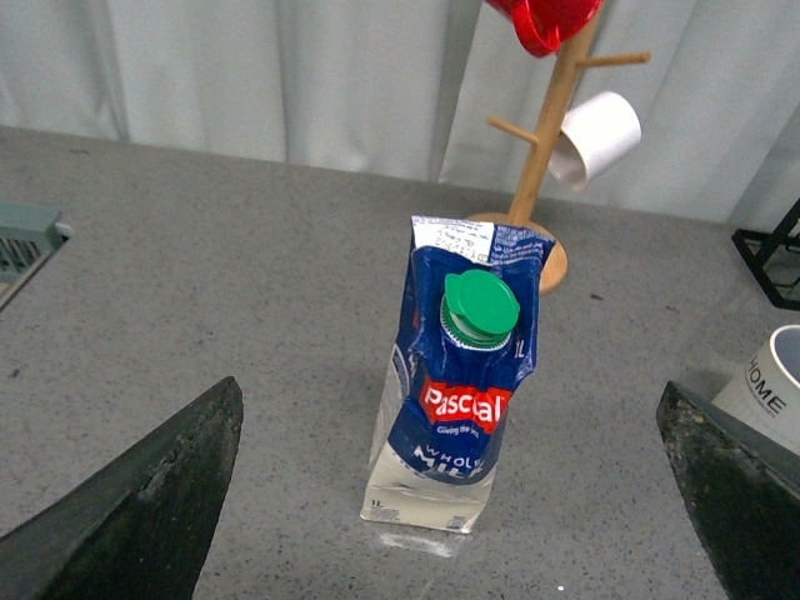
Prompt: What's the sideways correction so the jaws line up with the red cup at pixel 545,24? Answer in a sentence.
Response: The horizontal offset in the image from the tool tip to the red cup at pixel 545,24 is 9 centimeters to the right.

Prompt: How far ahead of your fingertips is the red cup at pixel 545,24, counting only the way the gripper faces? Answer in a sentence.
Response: In the gripper's forward direction, the gap from the tips to the red cup at pixel 545,24 measures 31 centimeters.

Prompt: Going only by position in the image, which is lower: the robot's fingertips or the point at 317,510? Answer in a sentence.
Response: The point at 317,510 is lower in the image.

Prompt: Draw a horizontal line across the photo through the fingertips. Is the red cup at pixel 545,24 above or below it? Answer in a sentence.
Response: In the photo, the red cup at pixel 545,24 is above the fingertips.

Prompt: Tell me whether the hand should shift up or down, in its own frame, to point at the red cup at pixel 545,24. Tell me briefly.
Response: Go up.

